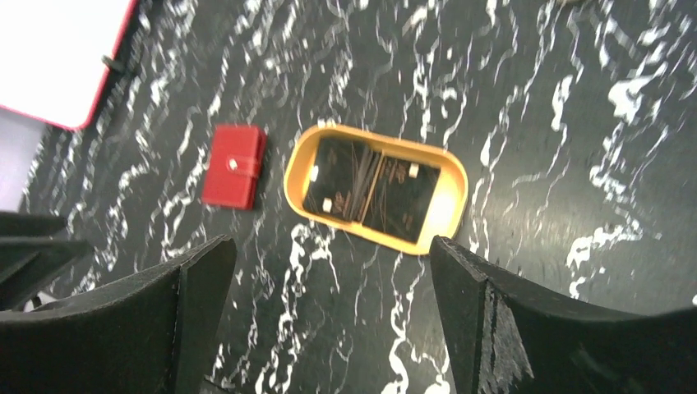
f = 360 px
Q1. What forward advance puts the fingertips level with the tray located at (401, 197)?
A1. about 16.4 cm

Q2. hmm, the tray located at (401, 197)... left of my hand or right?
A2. right

